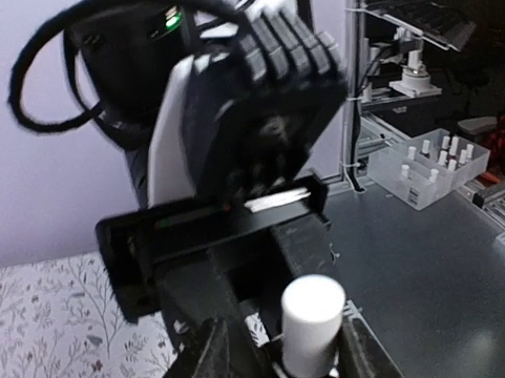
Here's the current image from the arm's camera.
Distance from the claw tips to the white cylindrical cap near 313,299 is estimated at 2.0 cm.
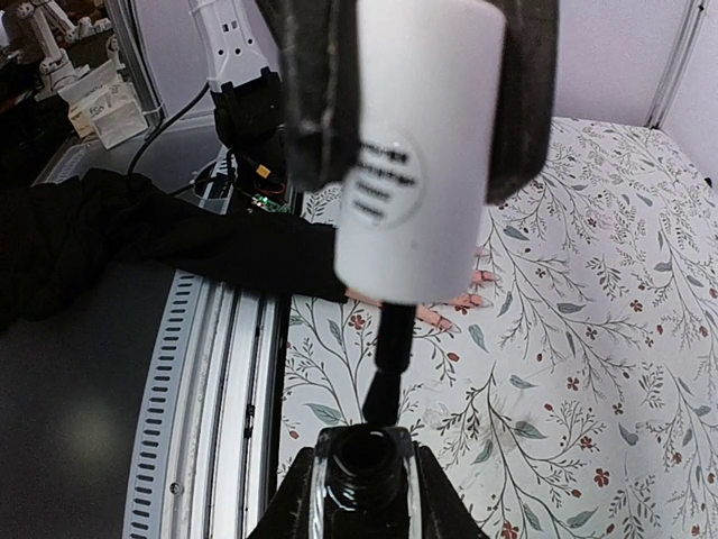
Distance from the claw tips to the floral table cover near 564,412 is estimated at 27.9 cm.
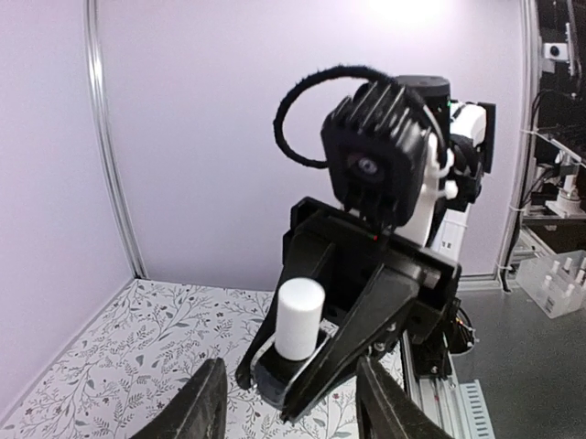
Distance from the claw tips to the white cylindrical cap near 302,296 is estimated at 2.6 cm.
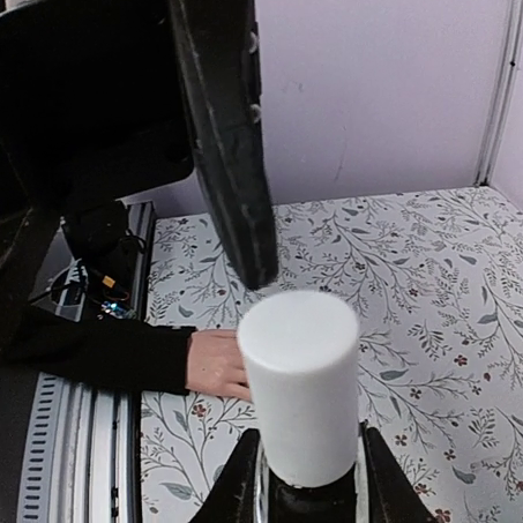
Distance from the claw tips to the white cap near 298,337 is estimated at 6.3 cm.
